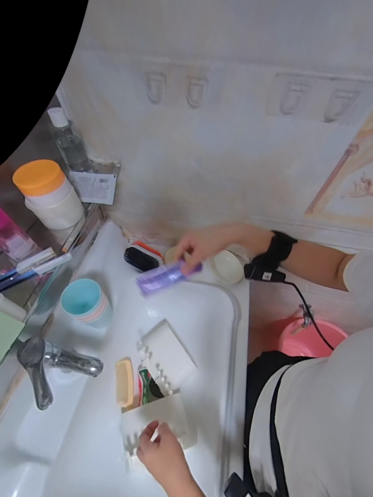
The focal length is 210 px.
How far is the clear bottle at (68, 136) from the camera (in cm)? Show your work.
Endpoints: (51, 107), (83, 172)
Physical size ~ 14.2 cm
Size in pixels = sqrt((83 - 51)**2 + (172 - 107)**2) = 72 px
Depth = focal length * physical size / size in pixels = 210 * 14.2 / 72 = 41.4 cm
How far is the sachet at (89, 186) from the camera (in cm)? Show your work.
Endpoints: (68, 177), (116, 181)
Physical size ~ 9.9 cm
Size in pixels = sqrt((116 - 68)**2 + (181 - 177)**2) = 48 px
Depth = focal length * physical size / size in pixels = 210 * 9.9 / 48 = 43.3 cm
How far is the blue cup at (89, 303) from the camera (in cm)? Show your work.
Endpoints: (60, 303), (109, 303)
Physical size ~ 12.2 cm
Size in pixels = 109 - 60 = 49 px
Depth = focal length * physical size / size in pixels = 210 * 12.2 / 49 = 52.3 cm
